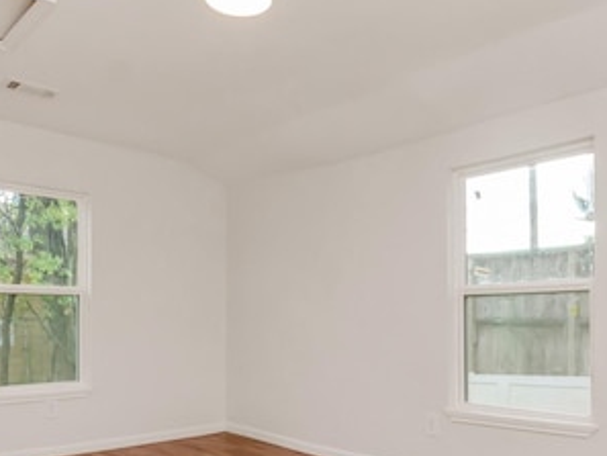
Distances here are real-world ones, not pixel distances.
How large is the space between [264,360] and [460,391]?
6.57 ft

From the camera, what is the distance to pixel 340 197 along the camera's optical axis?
4.89 metres

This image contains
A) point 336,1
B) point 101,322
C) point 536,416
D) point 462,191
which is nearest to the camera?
point 336,1

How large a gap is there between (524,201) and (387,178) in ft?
3.43

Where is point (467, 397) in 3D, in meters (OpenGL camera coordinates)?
(1.10, -1.15, -3.94)

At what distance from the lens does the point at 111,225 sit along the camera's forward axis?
5.12 m

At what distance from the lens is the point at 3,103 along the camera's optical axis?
4.27m

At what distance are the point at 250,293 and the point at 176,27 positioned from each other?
288 cm

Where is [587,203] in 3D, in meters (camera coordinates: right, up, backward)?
(1.64, 0.12, -3.56)

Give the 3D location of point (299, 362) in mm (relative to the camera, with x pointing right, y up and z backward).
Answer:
(-40, -1174, -5029)

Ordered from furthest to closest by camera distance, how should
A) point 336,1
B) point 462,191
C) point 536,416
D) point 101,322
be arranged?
point 101,322 > point 462,191 > point 536,416 > point 336,1

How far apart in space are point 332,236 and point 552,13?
2.34 metres

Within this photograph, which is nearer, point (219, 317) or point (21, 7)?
point (21, 7)

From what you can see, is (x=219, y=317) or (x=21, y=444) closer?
(x=21, y=444)

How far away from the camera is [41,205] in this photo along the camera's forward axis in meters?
4.82

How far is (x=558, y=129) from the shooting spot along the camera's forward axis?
3639mm

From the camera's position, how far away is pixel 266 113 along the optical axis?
14.8 ft

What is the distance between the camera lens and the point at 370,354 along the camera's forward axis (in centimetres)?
448

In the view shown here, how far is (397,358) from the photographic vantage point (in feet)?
14.1

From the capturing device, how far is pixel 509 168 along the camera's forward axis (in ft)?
13.0

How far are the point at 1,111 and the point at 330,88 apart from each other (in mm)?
2382

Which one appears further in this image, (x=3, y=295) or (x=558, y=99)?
(x=3, y=295)

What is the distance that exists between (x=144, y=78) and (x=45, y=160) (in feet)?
4.74
